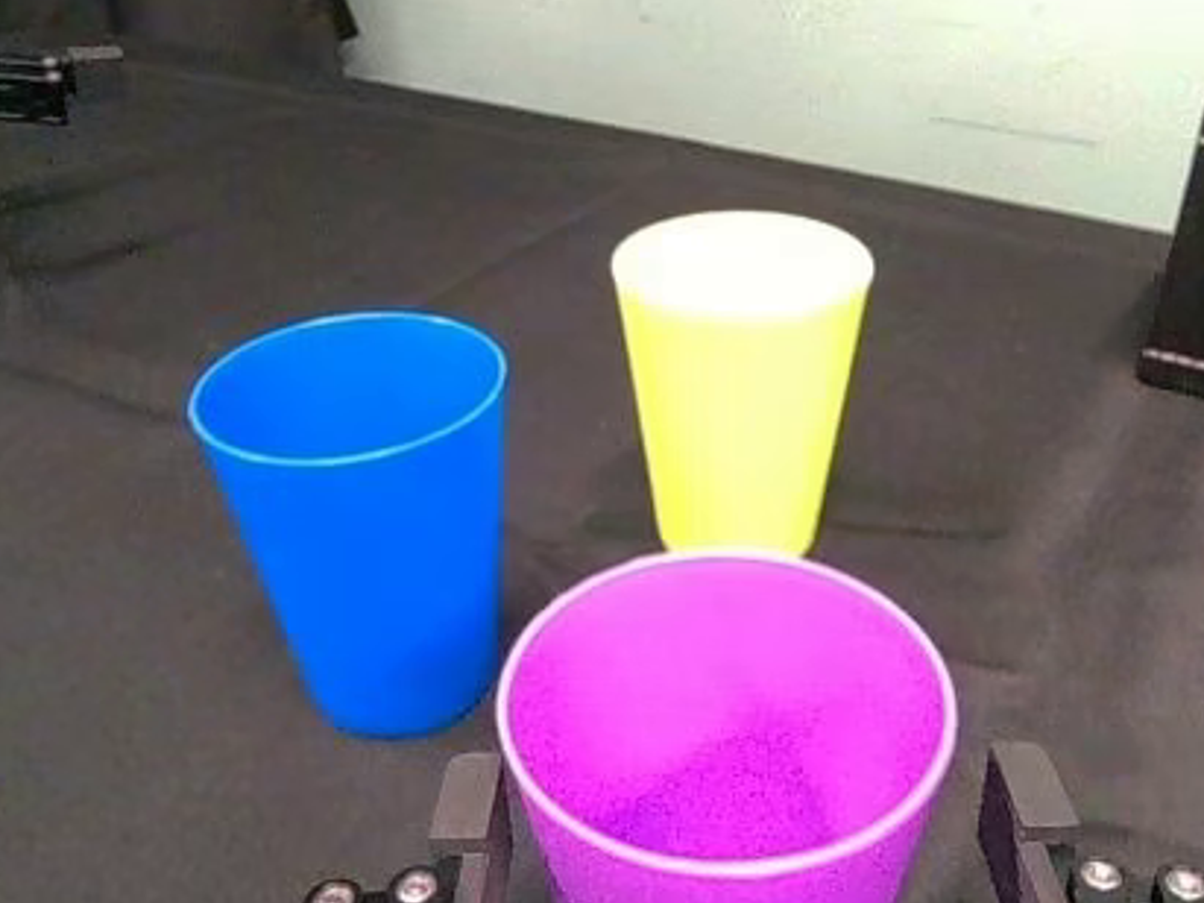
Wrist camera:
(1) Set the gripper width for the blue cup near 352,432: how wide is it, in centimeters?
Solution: 5.2 cm wide.
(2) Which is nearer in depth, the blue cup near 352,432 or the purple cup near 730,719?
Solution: The purple cup is closest.
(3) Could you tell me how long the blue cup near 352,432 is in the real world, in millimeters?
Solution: 94 mm end to end.
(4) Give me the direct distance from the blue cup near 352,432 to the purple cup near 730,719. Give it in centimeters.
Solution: Around 12.2 cm.
